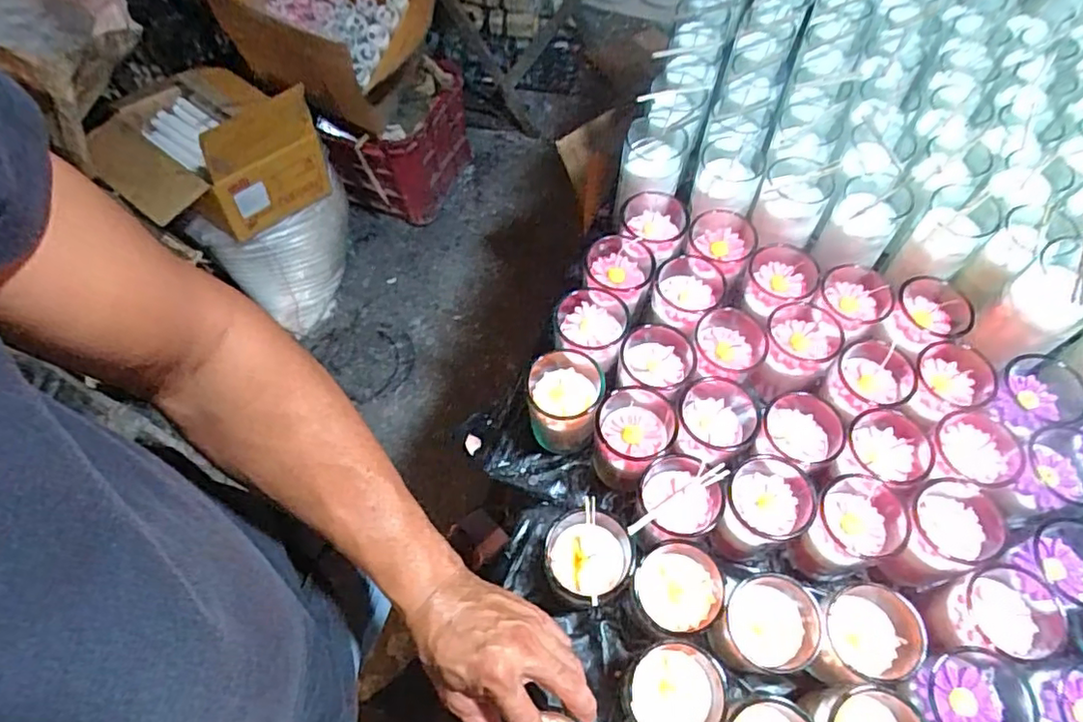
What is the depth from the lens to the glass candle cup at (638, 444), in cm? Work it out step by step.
Edges: (630, 387), (630, 489)
Real size parallel to the image plane ≈ 9.7 cm
Size in the image = 489 - 387 = 102 px
Focal length ≈ 590 px
Distance from the camera = focal length * real size / size in the image = 590 * 9.7 / 102 = 56.1 cm
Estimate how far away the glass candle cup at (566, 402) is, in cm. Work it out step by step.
Edges: (566, 350), (566, 454)
Real size parallel to the image plane ≈ 10.1 cm
Size in the image = 454 - 350 = 104 px
Distance from the camera = focal length * real size / size in the image = 590 * 10.1 / 104 = 57.3 cm
